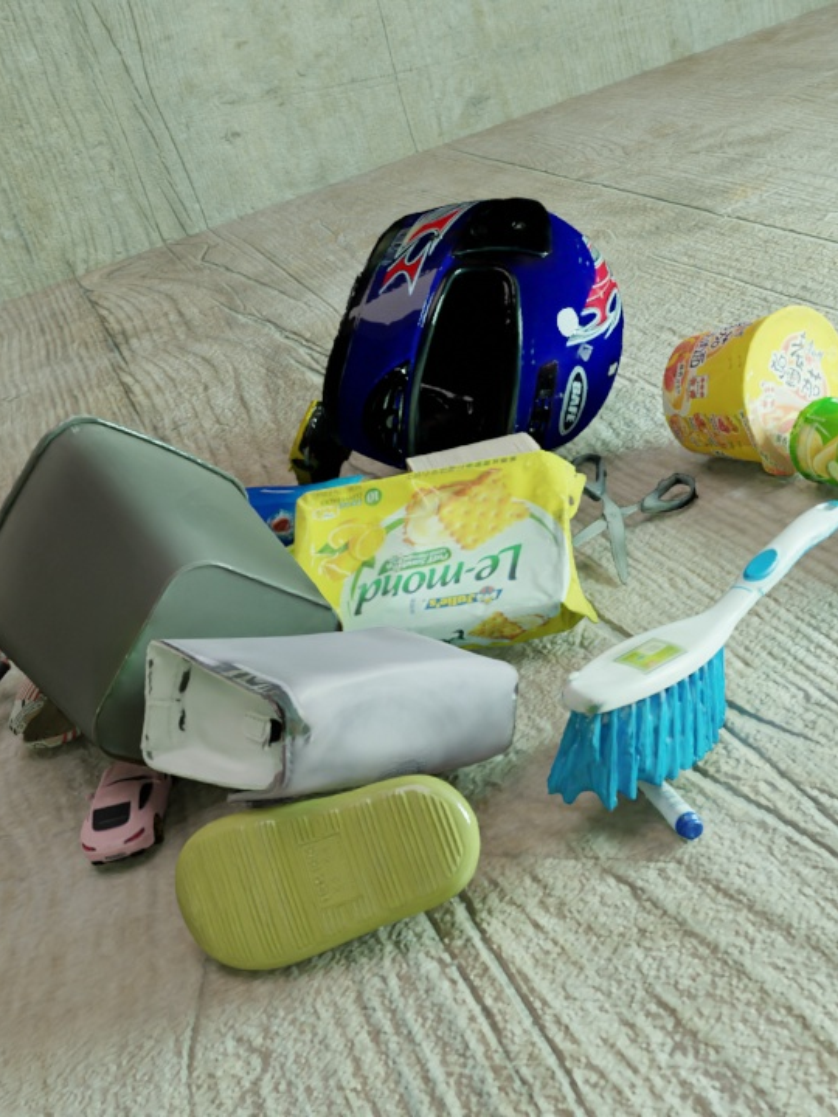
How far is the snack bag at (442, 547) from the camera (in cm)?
110.5
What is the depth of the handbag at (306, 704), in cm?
90.0
